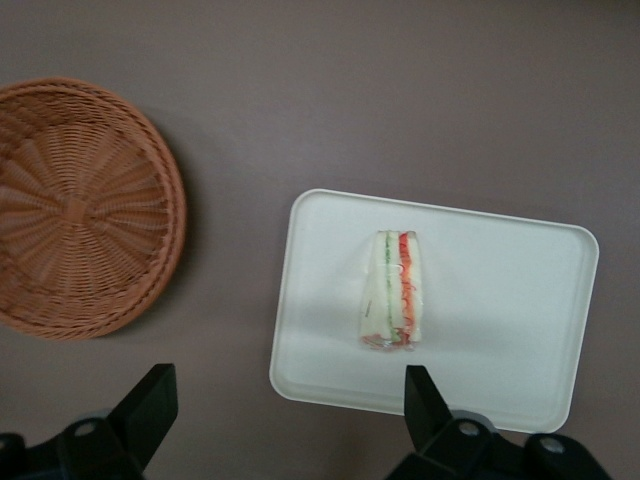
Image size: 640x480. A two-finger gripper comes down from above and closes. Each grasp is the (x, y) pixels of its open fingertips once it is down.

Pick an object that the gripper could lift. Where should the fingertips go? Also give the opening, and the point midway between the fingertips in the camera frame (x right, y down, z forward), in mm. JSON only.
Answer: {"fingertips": [[361, 308], [430, 322]], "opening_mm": 75, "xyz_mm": [78, 74, 412]}

